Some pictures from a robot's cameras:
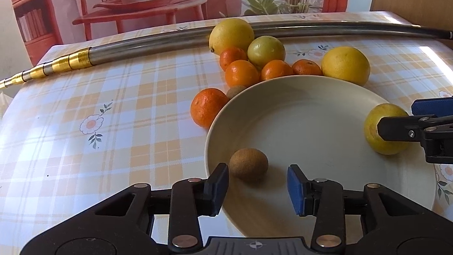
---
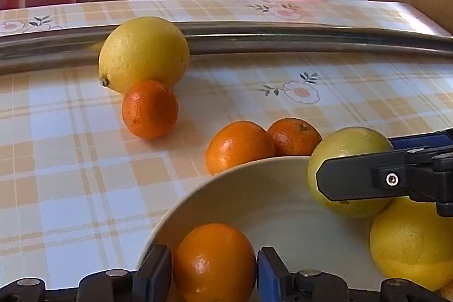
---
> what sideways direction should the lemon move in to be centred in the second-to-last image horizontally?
left
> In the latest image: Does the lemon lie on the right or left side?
left
